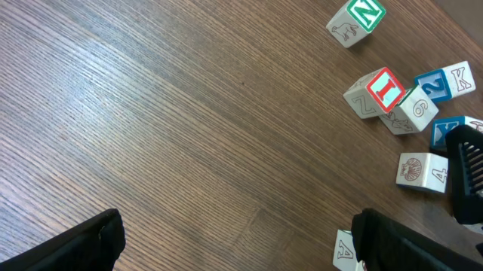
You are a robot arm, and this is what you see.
Which image half, right or left, should the arm drop a lid in so it is on the other side from the white cube seen at [406, 120]?
Answer:
left
If the picture stays fixed, which way must the frame move to put the brown drawing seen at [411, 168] in the centre, right or left?
Answer:
right
If this photo were printed mirror-reversed across a two-page spread, which page would the brown drawing be on, left or right?
Answer:
left
